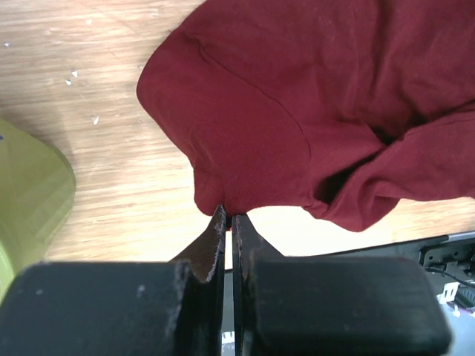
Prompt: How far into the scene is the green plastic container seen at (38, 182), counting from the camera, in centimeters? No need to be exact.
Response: Approximately 24 cm

